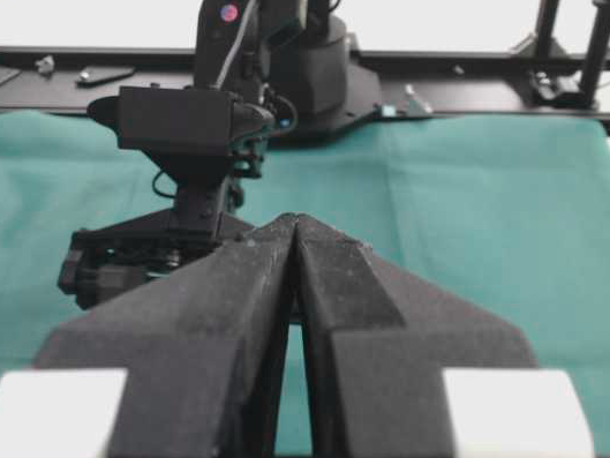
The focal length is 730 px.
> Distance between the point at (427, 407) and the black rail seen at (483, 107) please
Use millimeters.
704 mm
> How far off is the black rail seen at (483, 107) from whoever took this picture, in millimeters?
724 mm
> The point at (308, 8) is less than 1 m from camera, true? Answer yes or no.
yes
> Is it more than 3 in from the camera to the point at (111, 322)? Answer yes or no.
no
